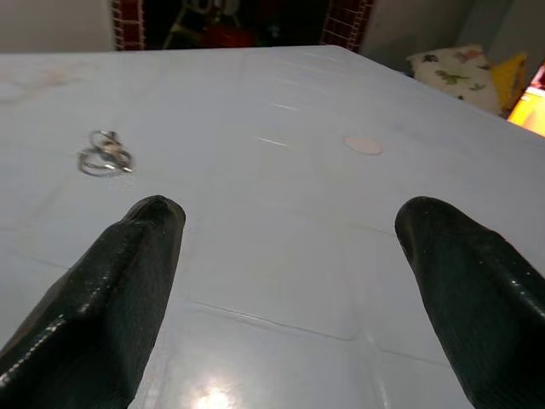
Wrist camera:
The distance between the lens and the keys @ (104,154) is 30.0 cm.
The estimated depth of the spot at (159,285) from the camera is 8.2 cm.
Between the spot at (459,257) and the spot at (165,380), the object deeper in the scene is the spot at (165,380).
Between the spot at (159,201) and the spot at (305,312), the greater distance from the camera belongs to the spot at (305,312).
